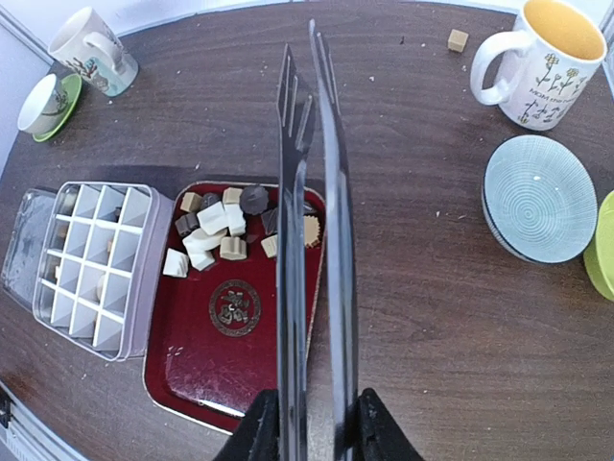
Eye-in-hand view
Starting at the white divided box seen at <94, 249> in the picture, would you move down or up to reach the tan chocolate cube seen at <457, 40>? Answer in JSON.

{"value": "up"}

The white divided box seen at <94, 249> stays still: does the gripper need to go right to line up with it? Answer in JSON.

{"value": false}

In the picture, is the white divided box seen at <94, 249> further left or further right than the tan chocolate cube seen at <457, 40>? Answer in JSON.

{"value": "left"}

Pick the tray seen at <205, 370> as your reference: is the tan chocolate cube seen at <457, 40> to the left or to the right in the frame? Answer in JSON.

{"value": "right"}

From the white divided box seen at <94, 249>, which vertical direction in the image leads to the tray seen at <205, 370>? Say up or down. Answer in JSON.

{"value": "down"}

